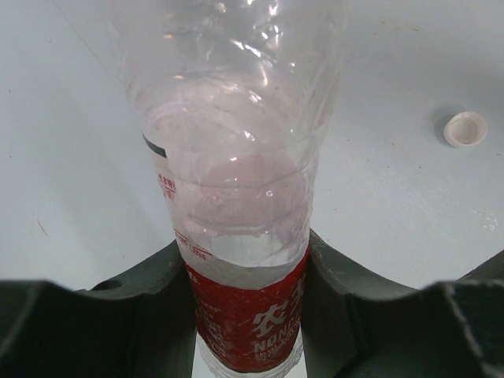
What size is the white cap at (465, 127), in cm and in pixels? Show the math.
Actual size ≈ 3.2 cm
Edges: (465, 111), (465, 146)
Apparent size = 146 - 111 = 35 px
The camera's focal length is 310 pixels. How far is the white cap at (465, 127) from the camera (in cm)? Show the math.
Depth = focal length · actual size / apparent size = 310 · 3.2 / 35 = 28.3 cm
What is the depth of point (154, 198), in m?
0.35
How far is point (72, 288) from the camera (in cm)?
37.0
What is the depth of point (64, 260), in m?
0.38
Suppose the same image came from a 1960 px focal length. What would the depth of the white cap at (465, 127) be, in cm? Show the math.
Depth = focal length · actual size / apparent size = 1960 · 3.2 / 35 = 179.2 cm
